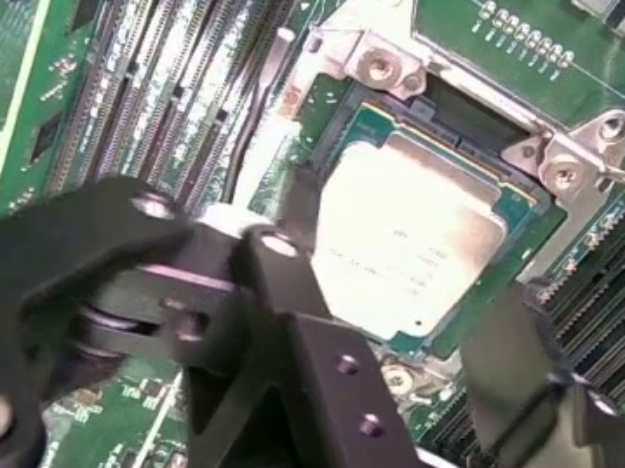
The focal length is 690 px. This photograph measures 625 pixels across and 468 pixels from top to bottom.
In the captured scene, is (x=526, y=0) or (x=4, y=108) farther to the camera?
(x=4, y=108)

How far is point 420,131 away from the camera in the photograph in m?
0.150

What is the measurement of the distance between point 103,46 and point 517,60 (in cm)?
8.6

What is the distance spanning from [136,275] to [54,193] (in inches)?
3.05

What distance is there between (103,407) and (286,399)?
14.1 cm

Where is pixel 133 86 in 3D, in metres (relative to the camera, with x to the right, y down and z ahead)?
(-0.038, -0.031, 0.153)

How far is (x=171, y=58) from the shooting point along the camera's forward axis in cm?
14.9

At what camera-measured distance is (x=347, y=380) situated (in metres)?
0.081

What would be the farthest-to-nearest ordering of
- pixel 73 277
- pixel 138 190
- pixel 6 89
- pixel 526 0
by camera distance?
pixel 6 89 > pixel 526 0 > pixel 138 190 > pixel 73 277

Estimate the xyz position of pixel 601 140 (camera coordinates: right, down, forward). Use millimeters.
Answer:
(63, -21, 149)

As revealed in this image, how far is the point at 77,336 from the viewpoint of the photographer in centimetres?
9.9

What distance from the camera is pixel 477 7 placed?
0.140 m

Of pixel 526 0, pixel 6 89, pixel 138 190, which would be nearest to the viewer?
pixel 138 190

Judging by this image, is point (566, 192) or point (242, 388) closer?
point (242, 388)

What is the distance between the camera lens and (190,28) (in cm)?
14.6

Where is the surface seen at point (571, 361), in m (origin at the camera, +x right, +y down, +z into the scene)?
(0.069, 0.034, 0.178)

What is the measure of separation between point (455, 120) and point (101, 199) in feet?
0.261

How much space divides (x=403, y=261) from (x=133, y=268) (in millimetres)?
78

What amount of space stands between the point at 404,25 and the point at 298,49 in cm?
2.2

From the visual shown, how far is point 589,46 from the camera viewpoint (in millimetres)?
141

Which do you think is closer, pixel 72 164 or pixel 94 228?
pixel 94 228

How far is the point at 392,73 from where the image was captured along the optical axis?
0.470 feet

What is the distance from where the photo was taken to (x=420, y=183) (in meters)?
0.153
